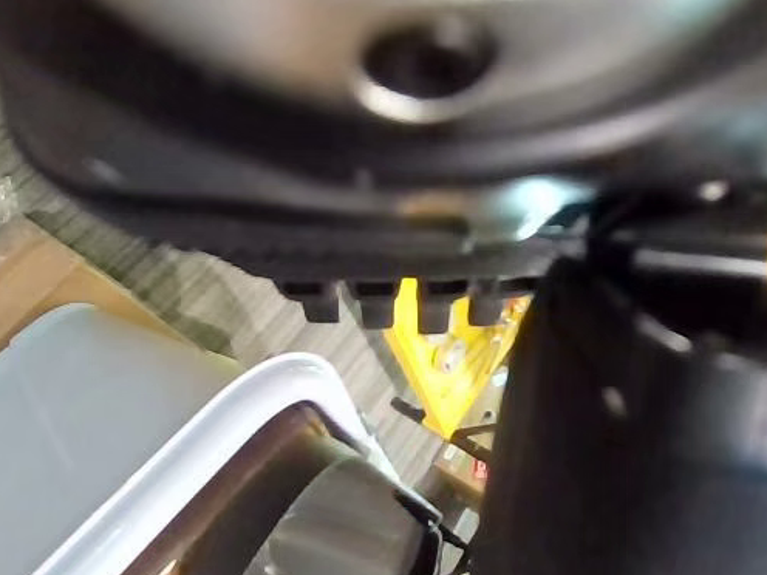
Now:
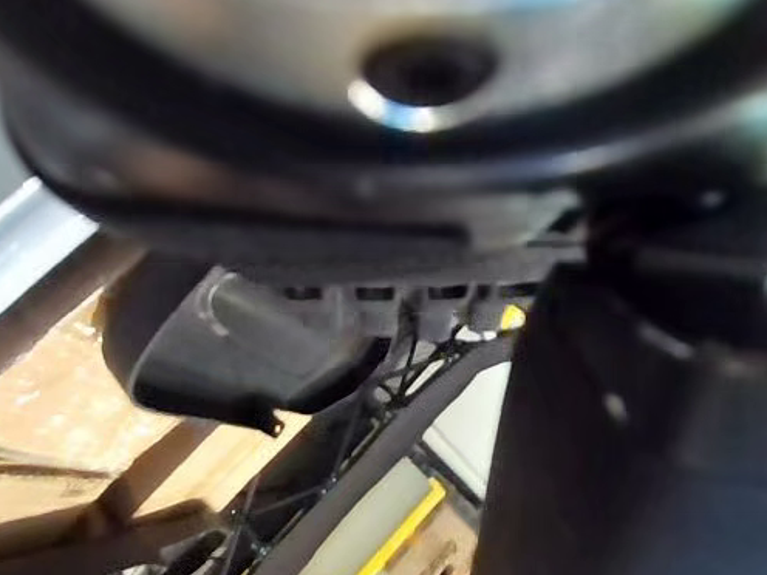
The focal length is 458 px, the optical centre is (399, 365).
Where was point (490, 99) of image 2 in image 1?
moved
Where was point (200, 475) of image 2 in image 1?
out of view
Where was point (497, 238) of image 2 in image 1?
on the gripper
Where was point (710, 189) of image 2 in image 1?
on the gripper
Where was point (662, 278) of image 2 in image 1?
on the gripper
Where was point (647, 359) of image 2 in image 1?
on the gripper
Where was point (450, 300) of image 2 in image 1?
on the gripper
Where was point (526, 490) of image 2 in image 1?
on the gripper
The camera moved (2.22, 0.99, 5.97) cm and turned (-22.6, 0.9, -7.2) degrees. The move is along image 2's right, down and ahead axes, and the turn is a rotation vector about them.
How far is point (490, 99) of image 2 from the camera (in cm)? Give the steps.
In image 1: it moved, so can't triangulate
Estimated depth ≈ 4.3 cm
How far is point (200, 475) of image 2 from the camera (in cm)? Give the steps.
In image 1: out of view, so can't triangulate
Estimated depth ≈ 41.4 cm
